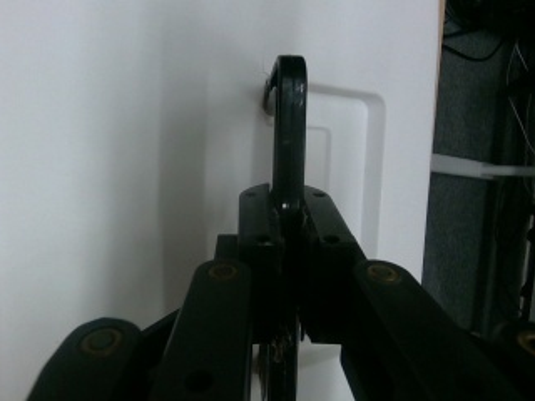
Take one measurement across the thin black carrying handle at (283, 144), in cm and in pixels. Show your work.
True size ≈ 4.0 cm
Edge pixels: (281, 217), (286, 55)
Size in pixels = √((286 - 281)² + (217 - 55)²) = 162 px
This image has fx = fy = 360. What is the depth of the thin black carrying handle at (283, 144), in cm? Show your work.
Distance = focal length × true size / size in pixels = 360 × 4.0 / 162 = 8.9 cm
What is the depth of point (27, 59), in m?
0.129
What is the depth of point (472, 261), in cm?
156.6
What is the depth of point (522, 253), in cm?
172.5
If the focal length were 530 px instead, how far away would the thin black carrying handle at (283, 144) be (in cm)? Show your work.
Distance = focal length × true size / size in pixels = 530 × 4.0 / 162 = 13.1 cm
